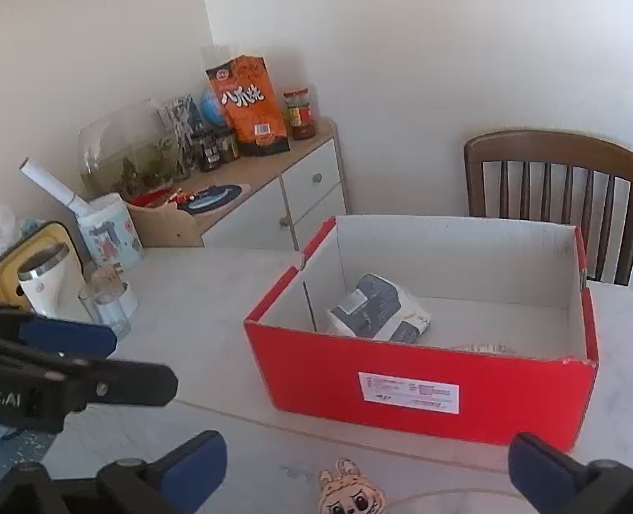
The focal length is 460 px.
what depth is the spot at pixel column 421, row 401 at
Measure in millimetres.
approximately 346 mm
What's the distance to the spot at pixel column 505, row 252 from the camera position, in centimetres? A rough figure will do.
approximately 47 cm
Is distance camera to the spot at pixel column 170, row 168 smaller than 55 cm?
no
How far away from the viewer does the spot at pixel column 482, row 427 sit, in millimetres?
approximately 337 mm
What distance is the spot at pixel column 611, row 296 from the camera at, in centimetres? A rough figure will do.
approximately 48 cm
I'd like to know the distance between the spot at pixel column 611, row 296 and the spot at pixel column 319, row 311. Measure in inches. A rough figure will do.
approximately 14 in
